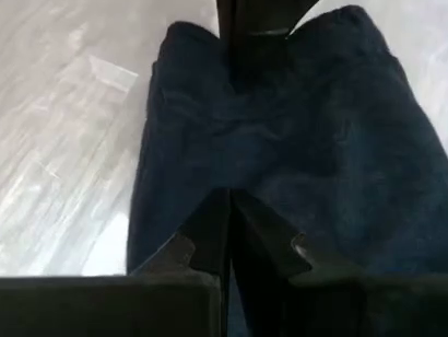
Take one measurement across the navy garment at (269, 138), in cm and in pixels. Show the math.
Physical size ≈ 15.9 cm
Edges: (143, 136), (439, 141)
Size in the image = sqrt((439 - 143)^2 + (141 - 136)^2) = 296 px
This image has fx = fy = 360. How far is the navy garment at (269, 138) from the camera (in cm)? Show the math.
Depth = focal length * physical size / size in the image = 360 * 15.9 / 296 = 19.3 cm
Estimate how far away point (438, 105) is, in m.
0.200
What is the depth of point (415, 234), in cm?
17.5
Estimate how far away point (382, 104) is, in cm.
19.4
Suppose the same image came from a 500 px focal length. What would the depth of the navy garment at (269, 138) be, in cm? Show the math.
Depth = focal length * physical size / size in the image = 500 * 15.9 / 296 = 26.9 cm
